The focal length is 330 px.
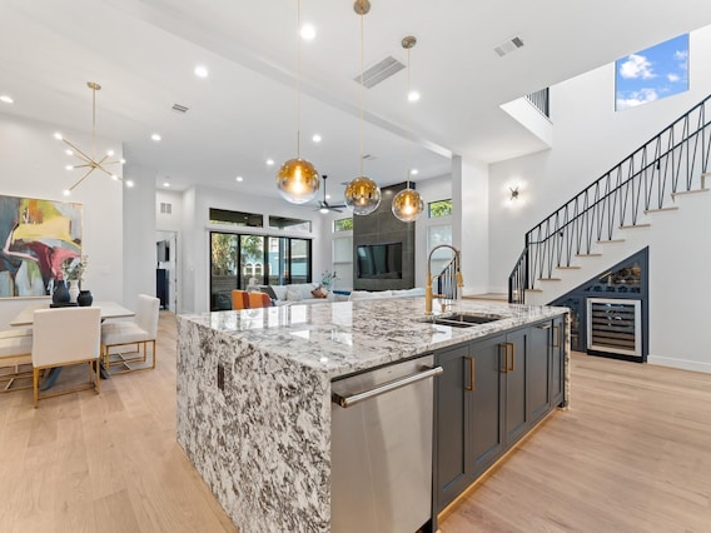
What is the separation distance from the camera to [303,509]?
3.90 feet

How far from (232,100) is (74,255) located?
3.30 metres

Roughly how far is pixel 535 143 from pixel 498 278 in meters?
2.61

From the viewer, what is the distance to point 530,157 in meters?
6.51

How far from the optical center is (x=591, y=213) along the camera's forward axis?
5.90m

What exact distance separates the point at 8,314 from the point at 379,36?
19.1 ft

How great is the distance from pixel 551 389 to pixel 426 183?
6.72 metres

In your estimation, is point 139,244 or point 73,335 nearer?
point 73,335

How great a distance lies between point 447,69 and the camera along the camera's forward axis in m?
3.72

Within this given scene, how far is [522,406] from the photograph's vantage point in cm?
234

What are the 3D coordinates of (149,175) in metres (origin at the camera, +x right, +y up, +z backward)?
(-4.46, 1.96, -6.97)

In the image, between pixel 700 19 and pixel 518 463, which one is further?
pixel 700 19

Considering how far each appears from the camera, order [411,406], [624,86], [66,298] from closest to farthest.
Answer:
[411,406]
[66,298]
[624,86]

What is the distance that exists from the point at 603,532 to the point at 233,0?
165 inches

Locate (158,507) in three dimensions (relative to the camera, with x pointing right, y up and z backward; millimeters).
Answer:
(-1057, -1290, -1728)

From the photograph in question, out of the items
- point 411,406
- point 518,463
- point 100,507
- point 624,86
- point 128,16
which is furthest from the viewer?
point 624,86

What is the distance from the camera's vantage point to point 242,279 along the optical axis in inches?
370

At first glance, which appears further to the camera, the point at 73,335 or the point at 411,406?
the point at 73,335

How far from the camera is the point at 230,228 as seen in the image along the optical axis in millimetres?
9042

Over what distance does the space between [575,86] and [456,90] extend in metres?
3.50

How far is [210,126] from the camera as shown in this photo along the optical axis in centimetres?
508

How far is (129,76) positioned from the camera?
145 inches

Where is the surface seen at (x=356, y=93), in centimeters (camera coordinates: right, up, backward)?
(0, 217, -415)
